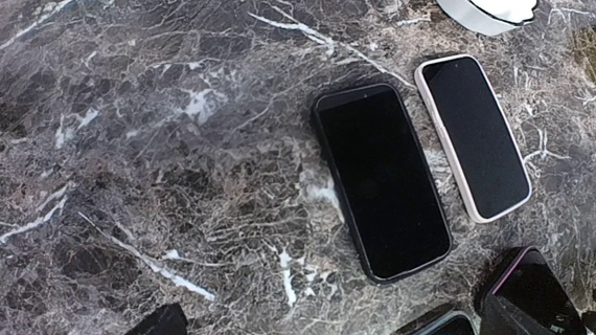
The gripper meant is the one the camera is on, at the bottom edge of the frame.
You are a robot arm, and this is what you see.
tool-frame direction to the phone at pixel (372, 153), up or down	down
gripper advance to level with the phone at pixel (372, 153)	18 centimeters
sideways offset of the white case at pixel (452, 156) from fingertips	right by 10 centimeters
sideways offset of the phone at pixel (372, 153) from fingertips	right by 3 centimeters
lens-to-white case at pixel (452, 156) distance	29 centimeters
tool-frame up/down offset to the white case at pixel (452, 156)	down by 5 centimeters
